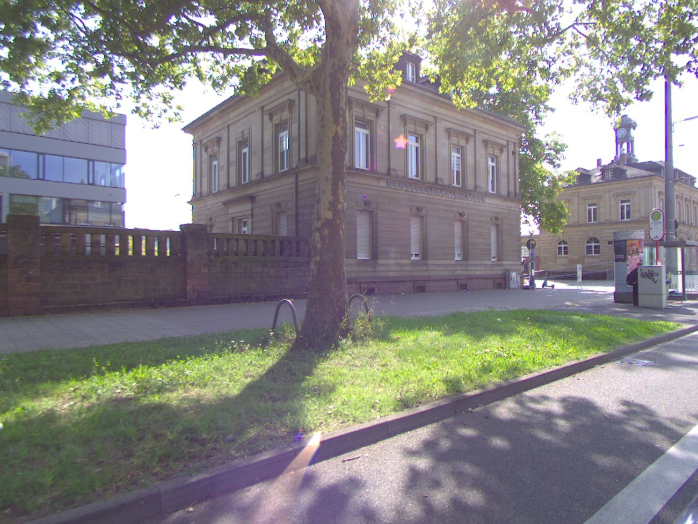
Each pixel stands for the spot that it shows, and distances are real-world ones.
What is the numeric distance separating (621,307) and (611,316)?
426cm

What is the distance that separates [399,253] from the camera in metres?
21.5

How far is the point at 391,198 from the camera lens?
21295 mm

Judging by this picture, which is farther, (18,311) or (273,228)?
(273,228)

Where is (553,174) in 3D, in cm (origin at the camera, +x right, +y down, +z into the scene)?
(1635, -674, 3732)

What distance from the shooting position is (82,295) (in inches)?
516

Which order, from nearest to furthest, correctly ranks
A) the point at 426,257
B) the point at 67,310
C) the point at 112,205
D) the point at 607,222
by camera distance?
the point at 67,310
the point at 426,257
the point at 112,205
the point at 607,222

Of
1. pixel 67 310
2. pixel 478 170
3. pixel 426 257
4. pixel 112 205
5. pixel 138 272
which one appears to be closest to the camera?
pixel 67 310

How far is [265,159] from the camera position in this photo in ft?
71.8

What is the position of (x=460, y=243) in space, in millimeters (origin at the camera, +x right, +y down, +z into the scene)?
(6001, -962, 25143)

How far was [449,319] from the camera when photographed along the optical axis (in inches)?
449

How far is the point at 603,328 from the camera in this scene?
32.5ft

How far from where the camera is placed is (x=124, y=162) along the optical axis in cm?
4572

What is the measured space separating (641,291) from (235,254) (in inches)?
588

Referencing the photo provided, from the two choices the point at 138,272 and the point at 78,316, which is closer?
the point at 78,316

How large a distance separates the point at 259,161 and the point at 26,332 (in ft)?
47.4

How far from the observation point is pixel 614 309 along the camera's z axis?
15010mm

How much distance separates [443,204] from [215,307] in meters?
13.6

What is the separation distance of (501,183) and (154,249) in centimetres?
2045

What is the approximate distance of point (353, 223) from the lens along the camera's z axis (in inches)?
779

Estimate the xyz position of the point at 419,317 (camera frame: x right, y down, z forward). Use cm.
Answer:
(171, 130, 1132)

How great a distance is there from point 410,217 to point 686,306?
11.1 metres

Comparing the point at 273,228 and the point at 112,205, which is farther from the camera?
the point at 112,205
